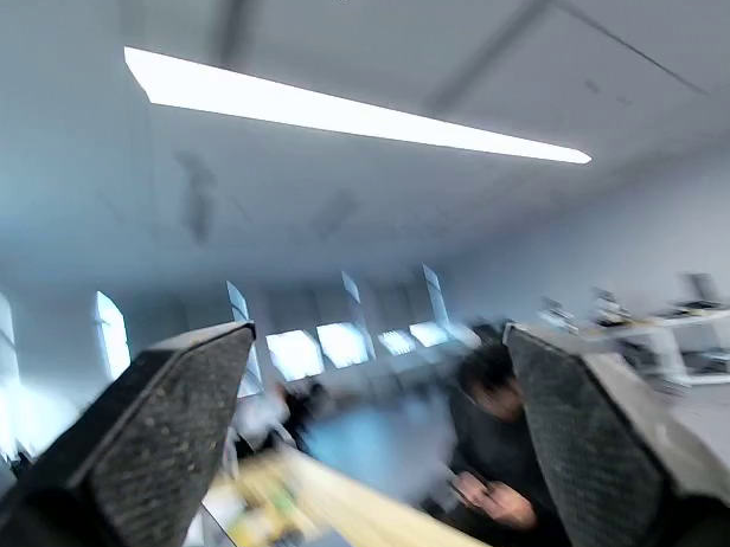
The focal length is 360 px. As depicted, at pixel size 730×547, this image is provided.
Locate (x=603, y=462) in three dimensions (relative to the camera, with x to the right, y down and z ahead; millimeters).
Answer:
(42, 33, 61)

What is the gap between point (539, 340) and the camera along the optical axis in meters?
0.080

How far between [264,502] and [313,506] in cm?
18.0

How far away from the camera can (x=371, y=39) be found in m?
1.826

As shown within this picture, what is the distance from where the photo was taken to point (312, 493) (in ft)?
3.565

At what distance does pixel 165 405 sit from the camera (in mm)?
60

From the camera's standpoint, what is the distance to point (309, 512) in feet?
3.179

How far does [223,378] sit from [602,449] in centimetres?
7.5

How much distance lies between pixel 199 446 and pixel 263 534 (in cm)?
107.4

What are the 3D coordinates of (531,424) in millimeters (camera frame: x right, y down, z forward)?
(39, 36, 82)

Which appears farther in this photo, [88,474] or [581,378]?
[581,378]

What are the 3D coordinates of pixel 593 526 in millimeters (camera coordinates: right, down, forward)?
(42, 47, 62)

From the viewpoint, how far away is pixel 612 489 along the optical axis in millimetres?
59

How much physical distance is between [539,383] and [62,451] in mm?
87

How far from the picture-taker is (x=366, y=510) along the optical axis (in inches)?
36.30

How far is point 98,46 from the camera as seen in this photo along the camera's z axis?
65.28 inches

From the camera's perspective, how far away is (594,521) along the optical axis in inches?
2.45

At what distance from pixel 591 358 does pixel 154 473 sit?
3.18 inches
